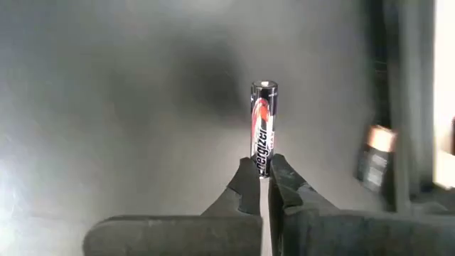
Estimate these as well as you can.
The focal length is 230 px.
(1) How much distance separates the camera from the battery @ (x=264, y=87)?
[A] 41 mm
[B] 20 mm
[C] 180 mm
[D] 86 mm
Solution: [D]
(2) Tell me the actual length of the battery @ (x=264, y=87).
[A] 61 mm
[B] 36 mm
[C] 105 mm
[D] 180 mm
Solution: [B]
